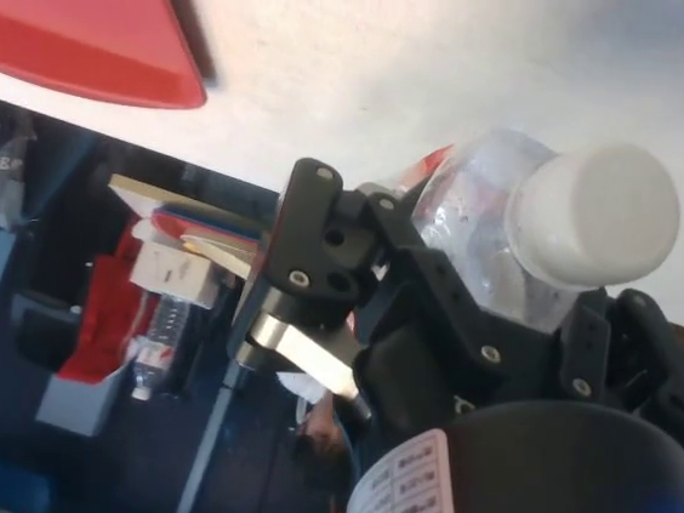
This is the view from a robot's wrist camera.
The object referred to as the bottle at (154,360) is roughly 0.22 meters long.
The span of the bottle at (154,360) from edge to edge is 0.07 meters.
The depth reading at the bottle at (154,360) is 1.58 meters.
